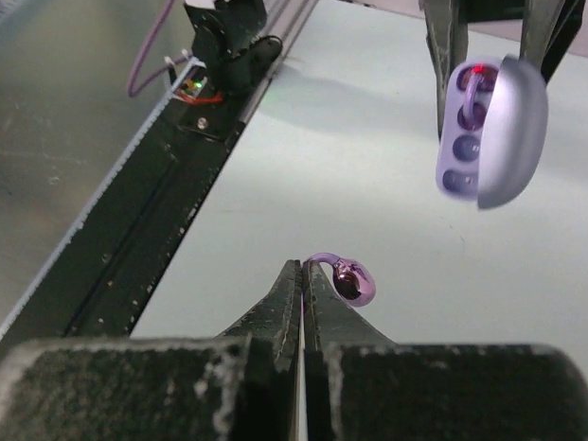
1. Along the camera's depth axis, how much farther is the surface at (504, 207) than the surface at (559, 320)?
about 2.6 inches
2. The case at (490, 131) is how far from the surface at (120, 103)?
about 21.7 inches
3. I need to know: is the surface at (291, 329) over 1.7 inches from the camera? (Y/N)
Y
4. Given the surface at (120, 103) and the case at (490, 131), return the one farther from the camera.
the surface at (120, 103)
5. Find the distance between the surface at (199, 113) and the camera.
about 22.2 inches
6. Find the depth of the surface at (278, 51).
about 23.9 inches
